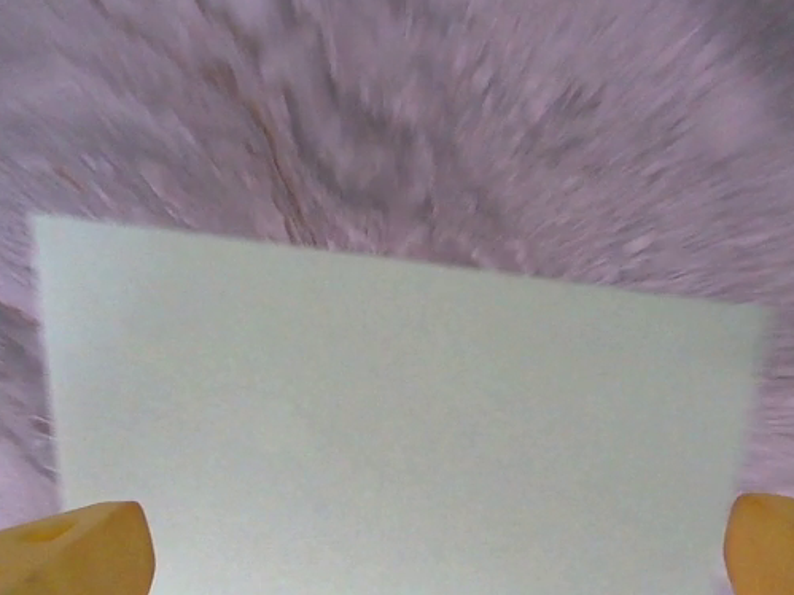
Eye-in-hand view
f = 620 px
How far would my fingertips travel in a straight line to get to the paper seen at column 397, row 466?
about 0.062 meters

